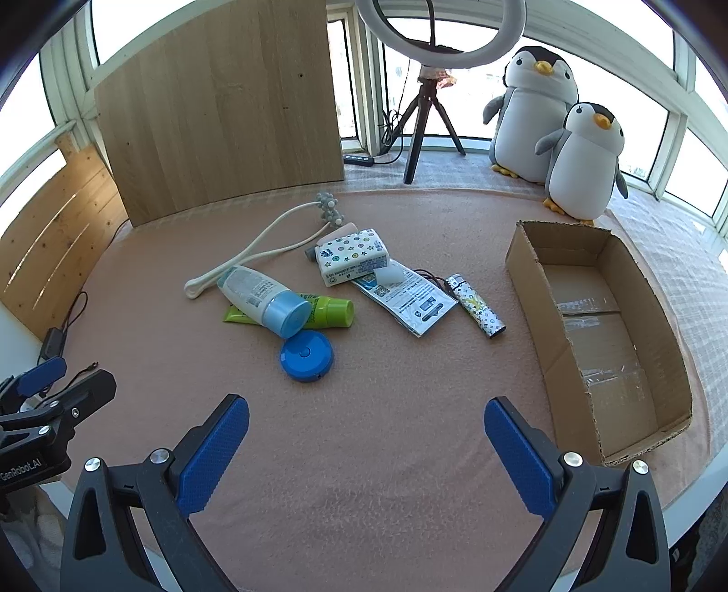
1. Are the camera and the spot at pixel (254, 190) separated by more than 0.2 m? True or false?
true
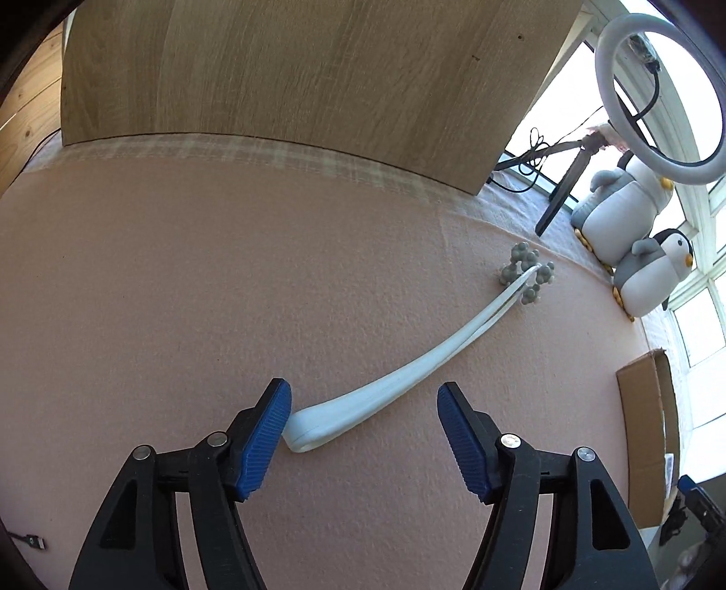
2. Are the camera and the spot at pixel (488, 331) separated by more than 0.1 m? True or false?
true
